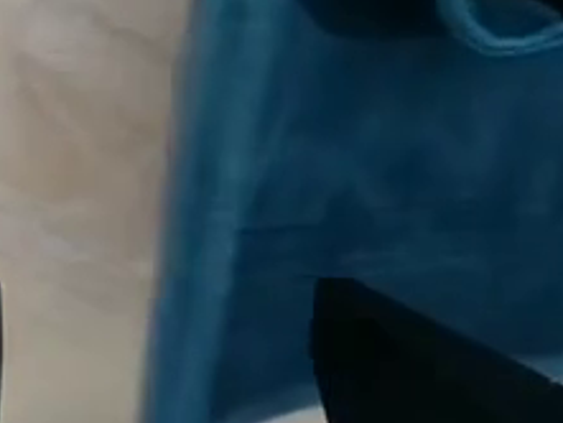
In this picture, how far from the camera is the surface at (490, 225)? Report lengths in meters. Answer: Somewhere near 0.169 meters.
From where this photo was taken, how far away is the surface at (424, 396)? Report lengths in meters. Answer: Approximately 0.083 meters.
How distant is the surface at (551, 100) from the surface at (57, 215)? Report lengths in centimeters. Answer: That's roughly 9.6 centimeters.
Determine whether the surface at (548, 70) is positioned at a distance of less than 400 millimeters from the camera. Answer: Yes
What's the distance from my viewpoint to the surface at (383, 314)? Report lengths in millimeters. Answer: It's roughly 97 millimeters from the lens.
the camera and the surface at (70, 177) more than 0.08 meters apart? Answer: Yes
